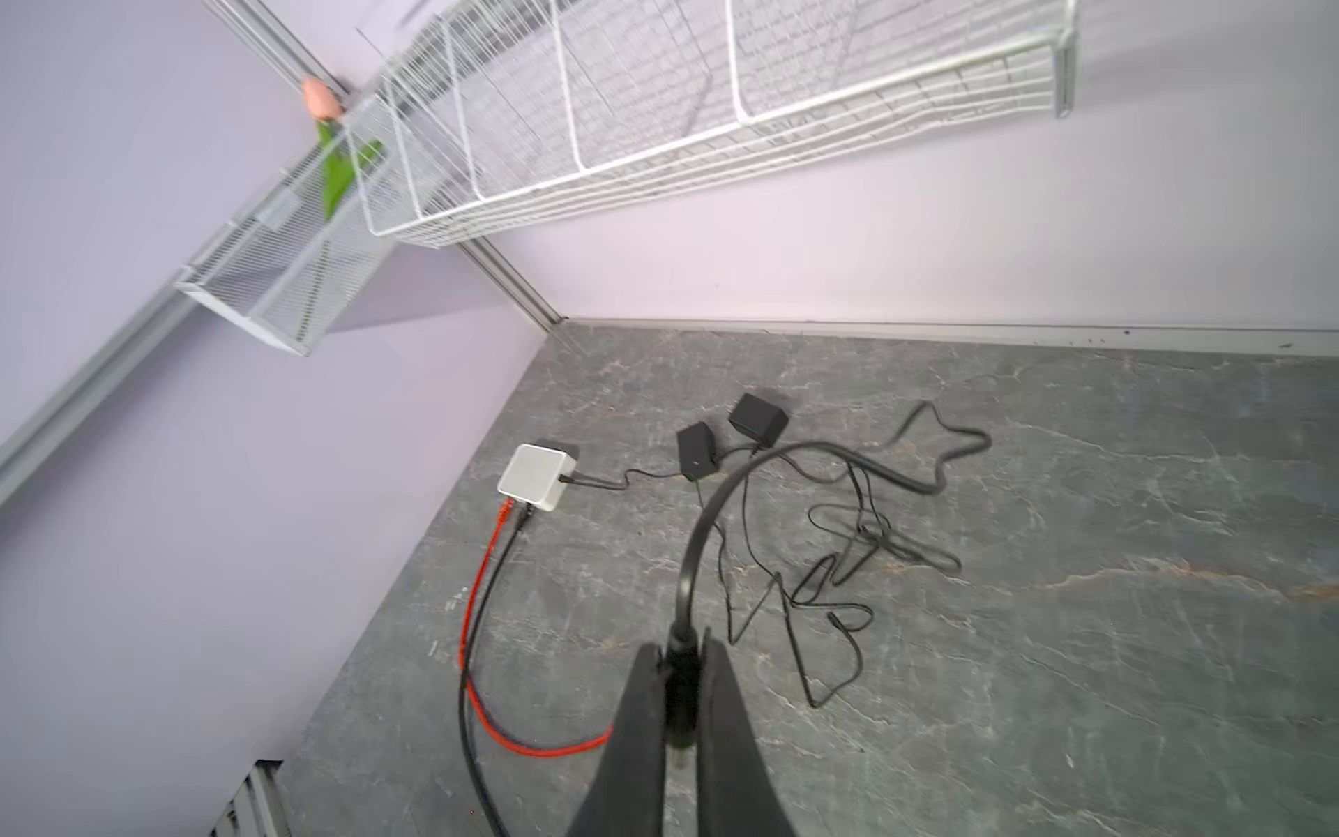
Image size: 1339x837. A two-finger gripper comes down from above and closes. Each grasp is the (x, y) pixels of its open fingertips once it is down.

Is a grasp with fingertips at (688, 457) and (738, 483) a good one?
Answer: No

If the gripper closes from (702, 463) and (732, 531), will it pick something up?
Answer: No

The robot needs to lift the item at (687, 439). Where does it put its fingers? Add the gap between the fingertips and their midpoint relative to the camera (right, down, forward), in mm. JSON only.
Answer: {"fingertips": [[678, 483], [725, 435]], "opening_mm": 71, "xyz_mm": [28, 58, 508]}

